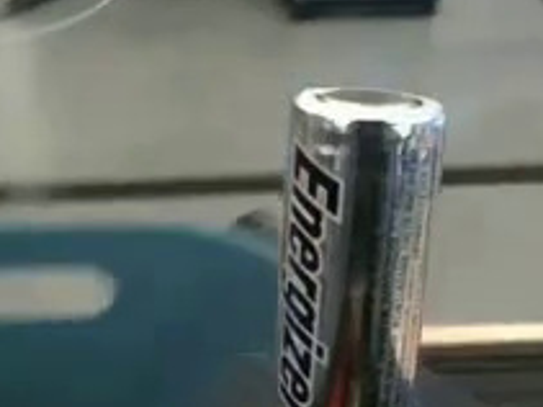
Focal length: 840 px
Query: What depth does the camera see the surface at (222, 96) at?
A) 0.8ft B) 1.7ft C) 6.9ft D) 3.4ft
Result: C
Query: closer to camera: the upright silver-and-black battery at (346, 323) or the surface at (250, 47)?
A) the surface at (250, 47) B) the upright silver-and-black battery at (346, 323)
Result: B
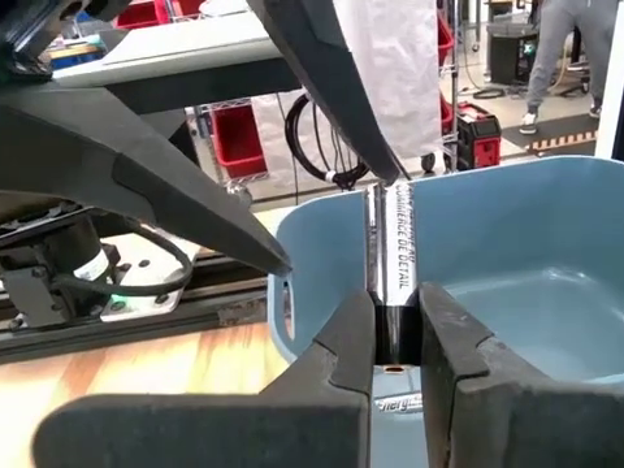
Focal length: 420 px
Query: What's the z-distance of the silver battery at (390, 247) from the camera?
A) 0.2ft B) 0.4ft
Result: B
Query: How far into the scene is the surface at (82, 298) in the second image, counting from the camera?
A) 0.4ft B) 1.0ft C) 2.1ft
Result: B
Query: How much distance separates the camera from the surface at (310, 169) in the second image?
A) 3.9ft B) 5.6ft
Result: A
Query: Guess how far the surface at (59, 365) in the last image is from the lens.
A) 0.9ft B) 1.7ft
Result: A
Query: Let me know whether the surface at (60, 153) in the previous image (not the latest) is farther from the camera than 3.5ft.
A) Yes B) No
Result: A
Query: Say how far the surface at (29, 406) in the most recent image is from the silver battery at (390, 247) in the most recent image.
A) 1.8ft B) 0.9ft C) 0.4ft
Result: B
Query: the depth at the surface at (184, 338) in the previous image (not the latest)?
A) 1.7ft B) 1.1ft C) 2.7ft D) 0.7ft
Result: D
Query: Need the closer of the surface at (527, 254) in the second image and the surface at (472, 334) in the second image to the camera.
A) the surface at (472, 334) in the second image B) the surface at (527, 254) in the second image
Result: A
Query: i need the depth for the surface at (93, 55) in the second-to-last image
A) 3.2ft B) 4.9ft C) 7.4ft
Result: C
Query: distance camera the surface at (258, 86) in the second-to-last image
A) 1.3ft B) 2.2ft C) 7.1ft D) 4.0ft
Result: C
